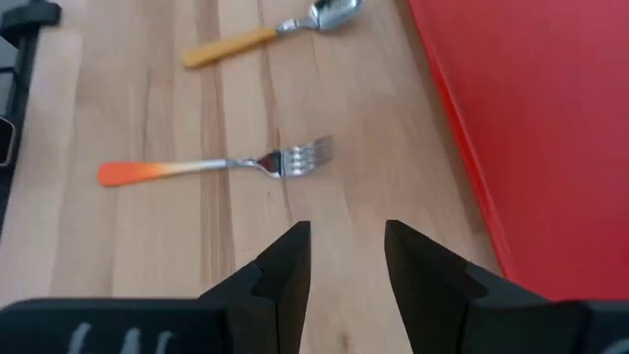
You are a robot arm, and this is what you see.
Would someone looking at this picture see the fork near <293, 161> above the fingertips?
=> Yes.
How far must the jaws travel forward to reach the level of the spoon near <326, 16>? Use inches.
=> 9.8 inches ahead.
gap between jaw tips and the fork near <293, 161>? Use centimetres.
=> Something like 16.6 centimetres.
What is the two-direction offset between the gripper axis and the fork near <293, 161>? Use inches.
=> It's 1.1 inches to the left and 1.1 inches down in the gripper's frame.
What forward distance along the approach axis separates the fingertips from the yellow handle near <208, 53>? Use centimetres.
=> Roughly 23.2 centimetres.
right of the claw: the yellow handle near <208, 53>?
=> no
